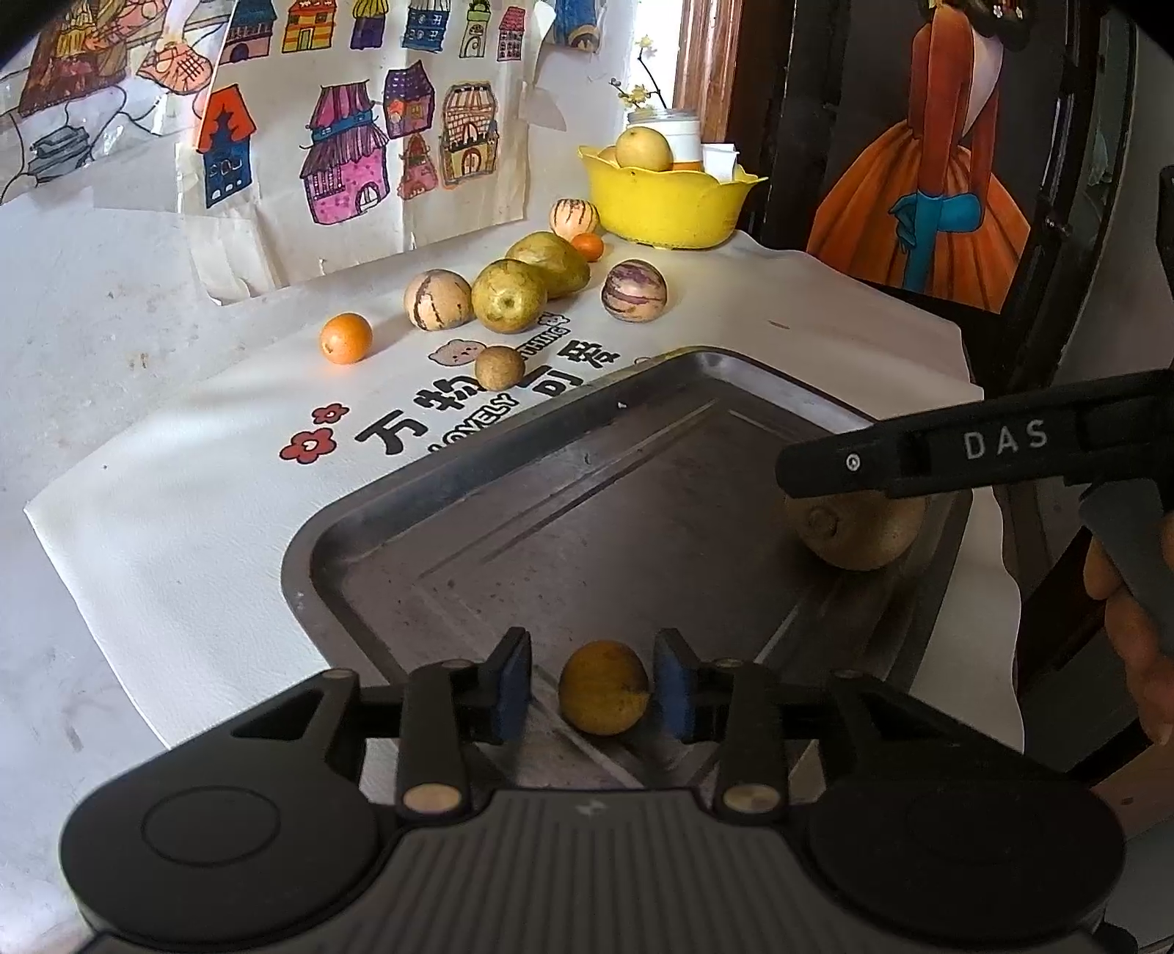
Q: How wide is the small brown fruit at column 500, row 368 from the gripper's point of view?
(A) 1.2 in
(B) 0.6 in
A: A
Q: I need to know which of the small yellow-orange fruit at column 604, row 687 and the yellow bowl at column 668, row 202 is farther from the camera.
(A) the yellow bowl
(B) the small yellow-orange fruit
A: A
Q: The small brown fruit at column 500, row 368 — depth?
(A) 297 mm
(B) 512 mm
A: A
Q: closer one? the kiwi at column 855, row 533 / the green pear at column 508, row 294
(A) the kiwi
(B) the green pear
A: A
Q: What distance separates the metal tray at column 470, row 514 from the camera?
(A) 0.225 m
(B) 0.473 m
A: A
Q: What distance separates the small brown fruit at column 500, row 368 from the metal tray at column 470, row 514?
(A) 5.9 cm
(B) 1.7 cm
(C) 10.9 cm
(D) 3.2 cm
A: C
